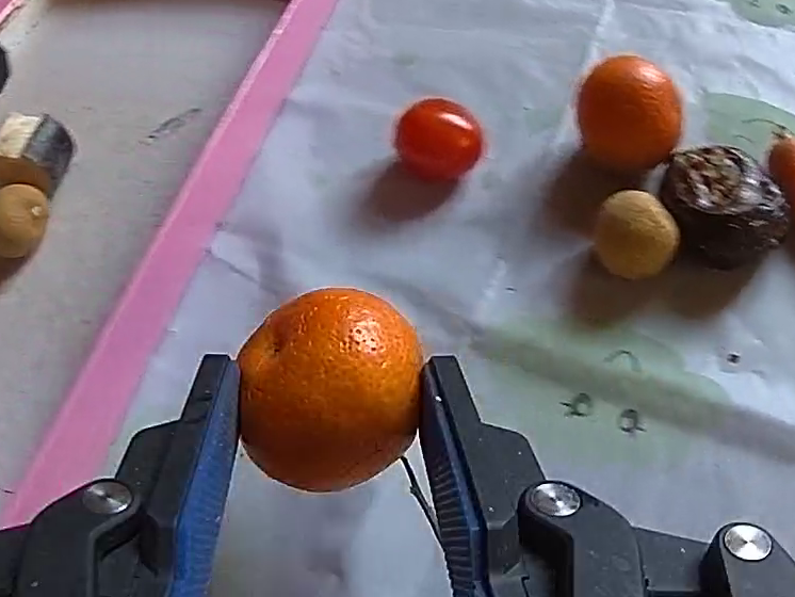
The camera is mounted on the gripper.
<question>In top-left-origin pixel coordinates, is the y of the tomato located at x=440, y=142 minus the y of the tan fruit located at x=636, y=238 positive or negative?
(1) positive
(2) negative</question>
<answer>(2)</answer>
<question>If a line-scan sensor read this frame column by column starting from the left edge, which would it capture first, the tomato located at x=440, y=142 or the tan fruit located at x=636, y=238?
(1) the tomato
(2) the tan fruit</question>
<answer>(1)</answer>
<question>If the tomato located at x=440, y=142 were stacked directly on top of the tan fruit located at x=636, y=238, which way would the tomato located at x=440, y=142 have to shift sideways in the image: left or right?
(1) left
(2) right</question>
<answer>(2)</answer>
